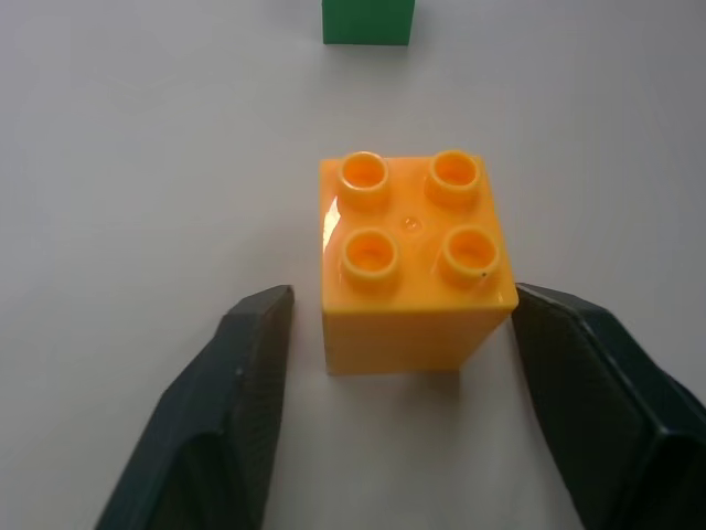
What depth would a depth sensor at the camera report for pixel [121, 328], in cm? 10.4 centimeters.
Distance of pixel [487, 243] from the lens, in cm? 7.4 centimeters.
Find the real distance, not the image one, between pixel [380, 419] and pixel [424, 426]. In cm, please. 1.0 centimeters.
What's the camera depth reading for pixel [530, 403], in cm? 9.7 centimeters.
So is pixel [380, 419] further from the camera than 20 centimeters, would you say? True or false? False.
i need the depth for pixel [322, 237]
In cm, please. 8.1 centimeters.
